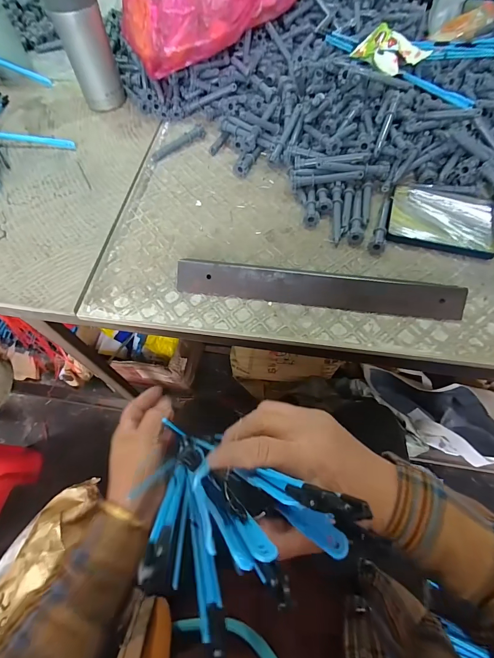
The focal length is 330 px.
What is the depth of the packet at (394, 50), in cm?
48.2
